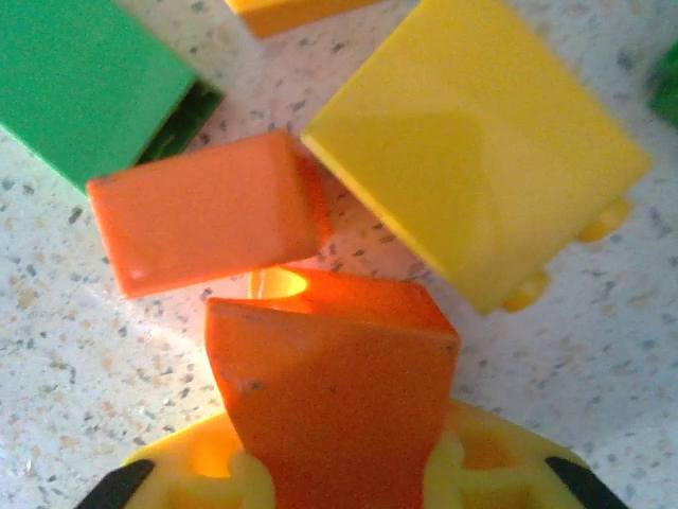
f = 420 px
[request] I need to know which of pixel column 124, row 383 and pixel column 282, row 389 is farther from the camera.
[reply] pixel column 124, row 383
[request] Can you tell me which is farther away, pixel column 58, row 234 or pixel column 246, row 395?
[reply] pixel column 58, row 234
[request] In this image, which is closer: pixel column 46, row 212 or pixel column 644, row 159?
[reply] pixel column 644, row 159
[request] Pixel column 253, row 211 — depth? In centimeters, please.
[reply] about 6.1 centimetres
